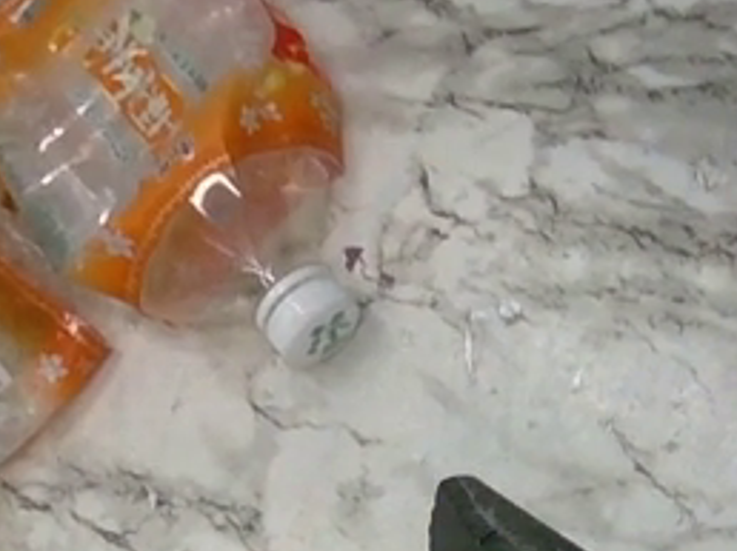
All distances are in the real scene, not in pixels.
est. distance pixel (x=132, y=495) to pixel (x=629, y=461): 17.8 cm
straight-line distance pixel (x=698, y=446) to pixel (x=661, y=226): 6.7 cm
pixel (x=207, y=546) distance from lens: 37.5 cm
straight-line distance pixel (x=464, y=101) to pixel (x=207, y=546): 17.5 cm
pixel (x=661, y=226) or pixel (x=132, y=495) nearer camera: Pixel (x=661, y=226)
